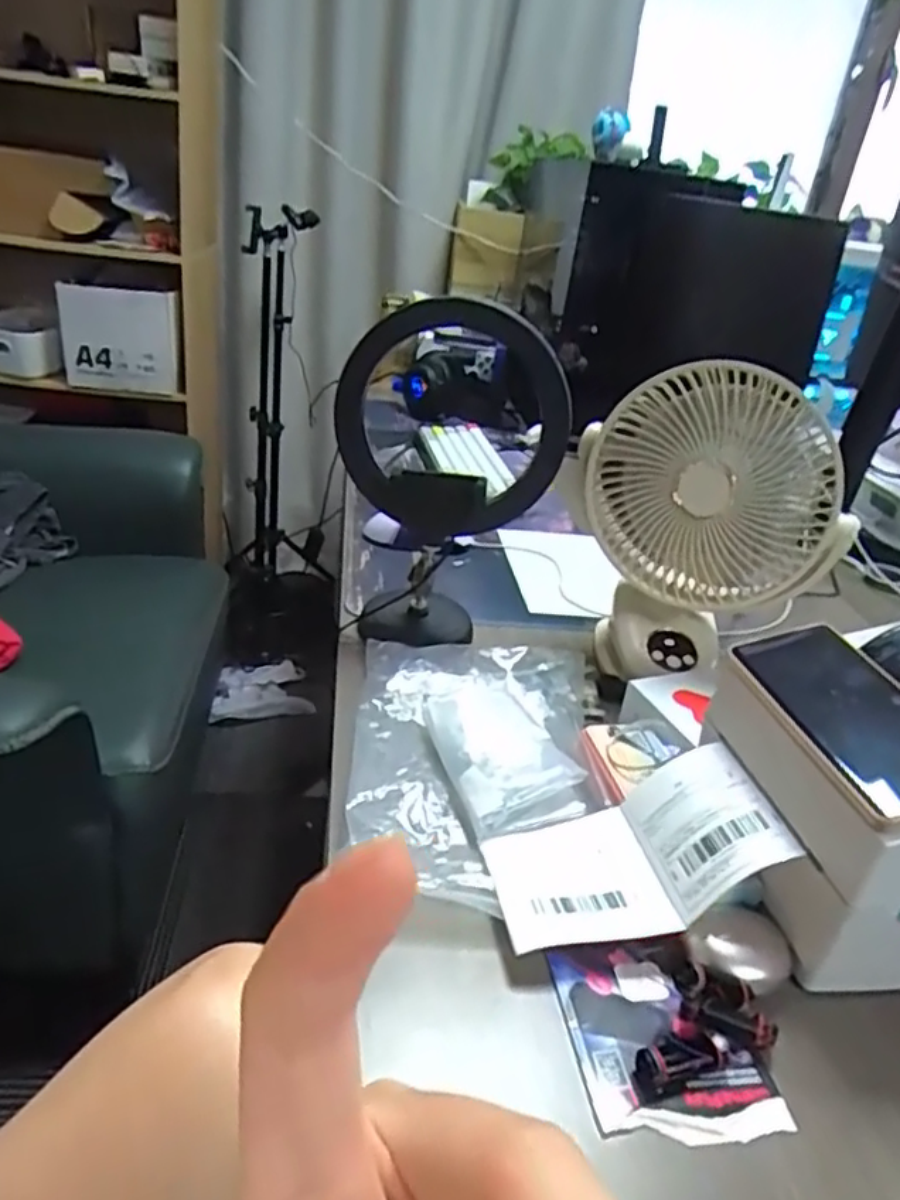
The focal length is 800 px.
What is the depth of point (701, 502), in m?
0.62
